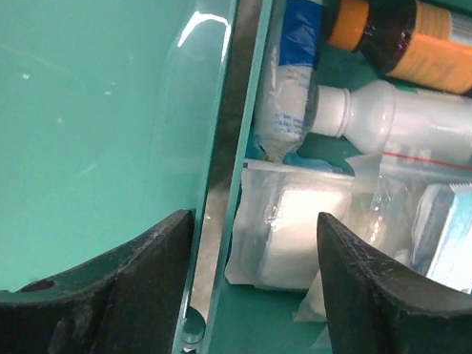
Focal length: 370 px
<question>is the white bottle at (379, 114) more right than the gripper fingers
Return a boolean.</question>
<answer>True</answer>
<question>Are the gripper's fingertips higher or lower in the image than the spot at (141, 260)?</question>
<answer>Higher</answer>
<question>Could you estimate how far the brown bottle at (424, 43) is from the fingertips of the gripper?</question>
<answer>5.3in</answer>
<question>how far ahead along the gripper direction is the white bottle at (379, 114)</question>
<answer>3.2in</answer>
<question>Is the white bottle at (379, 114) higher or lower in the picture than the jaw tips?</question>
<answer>Higher</answer>
